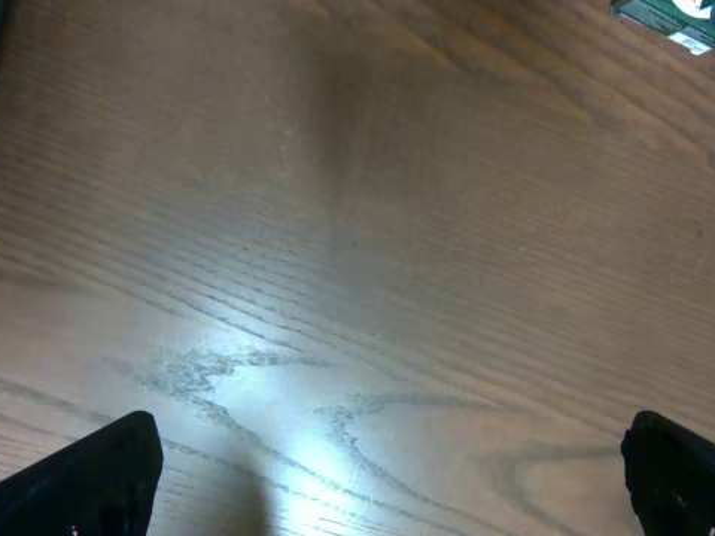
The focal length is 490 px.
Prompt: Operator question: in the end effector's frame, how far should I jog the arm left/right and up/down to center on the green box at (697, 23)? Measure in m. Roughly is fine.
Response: Right 0.17m, up 0.08m.

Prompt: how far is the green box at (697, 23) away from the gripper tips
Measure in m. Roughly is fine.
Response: 0.29m.

